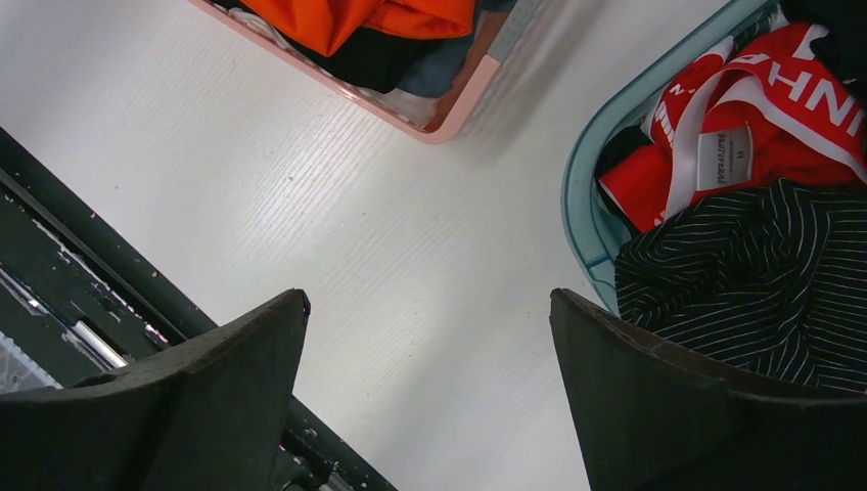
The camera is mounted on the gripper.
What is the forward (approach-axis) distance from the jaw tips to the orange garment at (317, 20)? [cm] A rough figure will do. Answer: 19 cm.
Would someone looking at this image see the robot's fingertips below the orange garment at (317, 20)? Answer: Yes.
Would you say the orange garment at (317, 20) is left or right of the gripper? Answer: Left.
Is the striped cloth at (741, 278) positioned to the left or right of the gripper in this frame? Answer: Right.
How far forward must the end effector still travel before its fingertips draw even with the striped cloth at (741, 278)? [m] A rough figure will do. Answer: 0.06 m.
